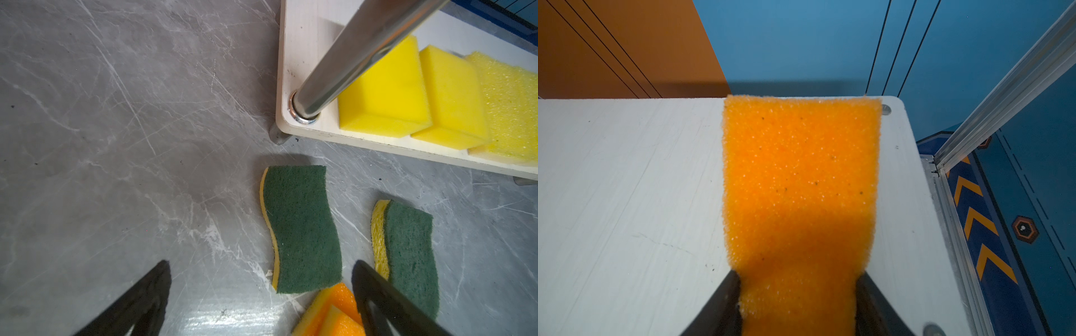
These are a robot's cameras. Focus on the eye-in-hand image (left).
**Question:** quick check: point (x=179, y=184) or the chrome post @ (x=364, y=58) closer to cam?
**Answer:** the chrome post @ (x=364, y=58)

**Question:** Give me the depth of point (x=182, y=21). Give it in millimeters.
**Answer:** ~220 mm

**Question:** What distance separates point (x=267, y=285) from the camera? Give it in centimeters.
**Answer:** ~18.8 cm

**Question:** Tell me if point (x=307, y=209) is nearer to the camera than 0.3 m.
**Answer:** yes

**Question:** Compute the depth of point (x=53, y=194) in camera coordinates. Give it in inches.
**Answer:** ~6.2 in

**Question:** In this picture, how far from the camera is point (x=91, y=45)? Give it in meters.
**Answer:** ~0.188 m

